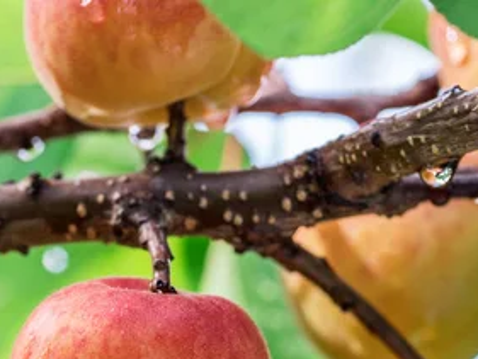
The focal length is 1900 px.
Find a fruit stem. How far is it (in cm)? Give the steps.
Position in the image: (176, 135)
Edges: (174, 162), (177, 102)
Size in pixels = √((177 − 174)² + (162 − 102)²) = 60 px
Actual size ≈ 1.1 cm
Distance = focal length × actual size ÷ size in pixels = 1900 × 1.1 ÷ 60 = 34.8 cm
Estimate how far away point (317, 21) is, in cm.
28.2
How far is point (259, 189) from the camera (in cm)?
32.3
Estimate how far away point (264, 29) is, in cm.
27.8
